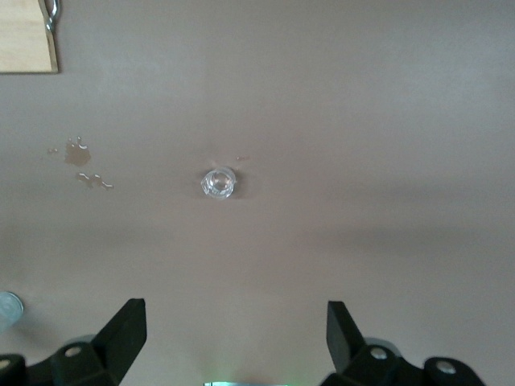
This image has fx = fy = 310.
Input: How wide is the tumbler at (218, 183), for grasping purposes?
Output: 6.4 centimeters
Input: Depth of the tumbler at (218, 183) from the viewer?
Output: 55.5 centimeters
